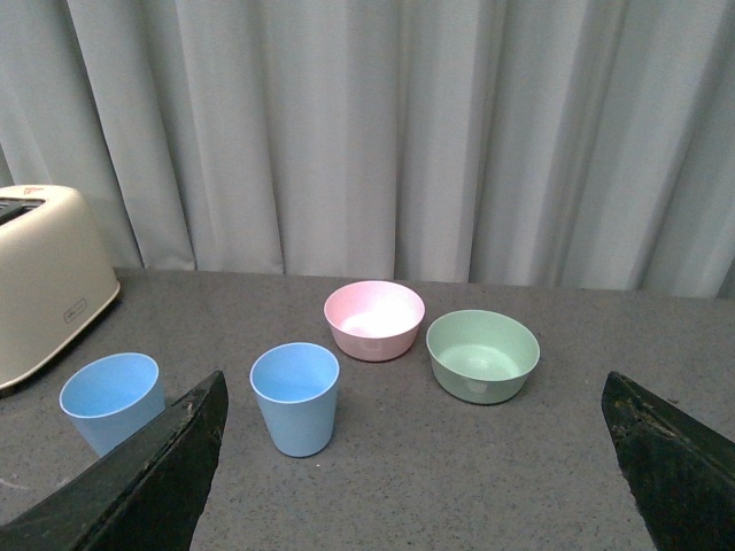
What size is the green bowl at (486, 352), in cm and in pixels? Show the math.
Physical span ≈ 11.6 cm
Edges: (431, 357), (539, 357)
Span in the image = 539 − 431 = 108 px
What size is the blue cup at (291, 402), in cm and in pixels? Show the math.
Physical span ≈ 9.8 cm
Edges: (287, 453), (297, 343)
Span in the image = √((297 − 287)² + (453 − 343)²) = 110 px
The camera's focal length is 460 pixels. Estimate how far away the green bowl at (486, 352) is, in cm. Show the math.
Depth = focal length × physical span / span in the image = 460 × 11.6 / 108 = 49.4 cm
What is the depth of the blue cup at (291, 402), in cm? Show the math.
Depth = focal length × physical span / span in the image = 460 × 9.8 / 110 = 41.0 cm
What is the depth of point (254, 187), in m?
0.634
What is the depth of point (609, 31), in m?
0.541
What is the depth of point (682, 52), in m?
0.523
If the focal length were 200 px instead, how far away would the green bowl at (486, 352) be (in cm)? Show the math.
Depth = focal length × physical span / span in the image = 200 × 11.6 / 108 = 21.5 cm
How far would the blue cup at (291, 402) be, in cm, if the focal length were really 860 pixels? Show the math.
Depth = focal length × physical span / span in the image = 860 × 9.8 / 110 = 76.6 cm
